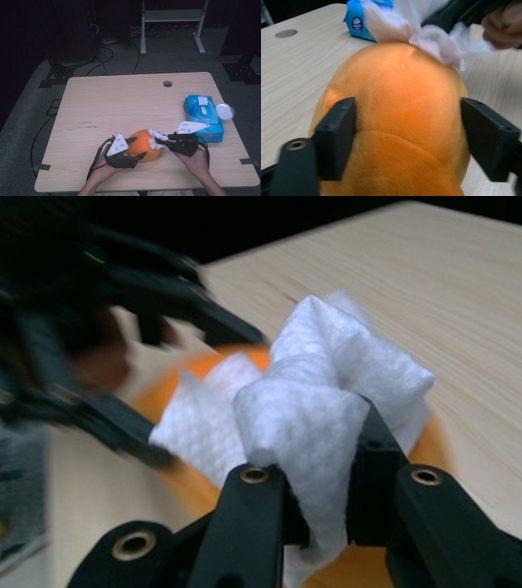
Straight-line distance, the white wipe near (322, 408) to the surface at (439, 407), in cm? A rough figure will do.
21 centimetres
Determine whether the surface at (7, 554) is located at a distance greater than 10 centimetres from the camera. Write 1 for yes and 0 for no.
1
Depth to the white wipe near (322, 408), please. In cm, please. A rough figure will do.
7 centimetres
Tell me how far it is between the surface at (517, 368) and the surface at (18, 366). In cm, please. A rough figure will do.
32 centimetres
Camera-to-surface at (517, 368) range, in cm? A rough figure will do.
26 centimetres
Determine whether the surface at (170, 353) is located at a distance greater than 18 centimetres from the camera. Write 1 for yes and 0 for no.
1
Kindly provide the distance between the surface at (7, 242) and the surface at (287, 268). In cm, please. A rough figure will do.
36 centimetres
